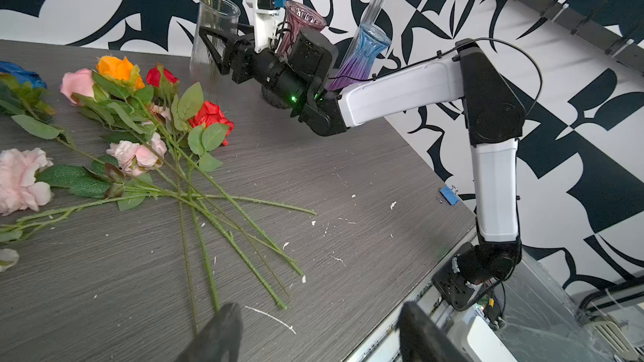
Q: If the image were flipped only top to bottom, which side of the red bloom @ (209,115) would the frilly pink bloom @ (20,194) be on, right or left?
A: left
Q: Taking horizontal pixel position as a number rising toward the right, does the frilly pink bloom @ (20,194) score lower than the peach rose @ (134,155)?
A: yes
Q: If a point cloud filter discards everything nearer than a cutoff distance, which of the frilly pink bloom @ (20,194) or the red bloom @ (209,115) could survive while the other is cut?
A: the red bloom
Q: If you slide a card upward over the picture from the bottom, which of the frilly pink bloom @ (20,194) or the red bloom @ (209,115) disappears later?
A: the red bloom
